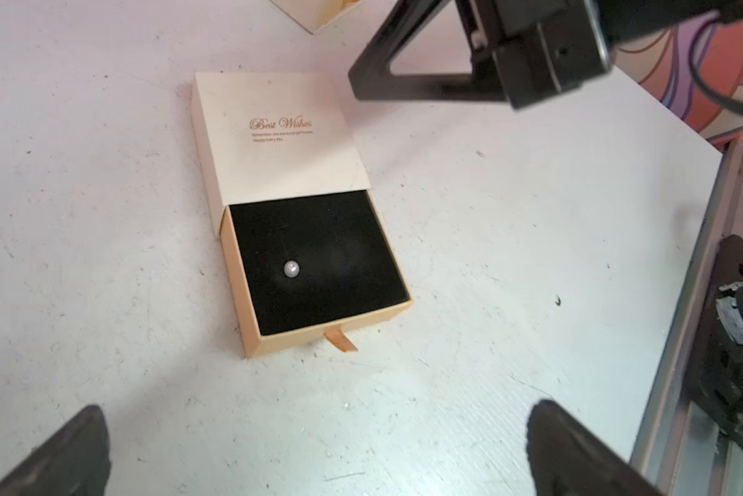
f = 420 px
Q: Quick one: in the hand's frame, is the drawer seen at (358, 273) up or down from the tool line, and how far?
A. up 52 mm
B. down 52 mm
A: B
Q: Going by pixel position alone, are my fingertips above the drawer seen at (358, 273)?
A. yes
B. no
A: B
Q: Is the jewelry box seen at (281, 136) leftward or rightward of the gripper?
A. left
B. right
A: A
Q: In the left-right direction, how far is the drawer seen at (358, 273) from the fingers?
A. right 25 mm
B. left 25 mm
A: A
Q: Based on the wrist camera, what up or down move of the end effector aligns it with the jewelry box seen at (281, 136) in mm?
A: up 2 mm
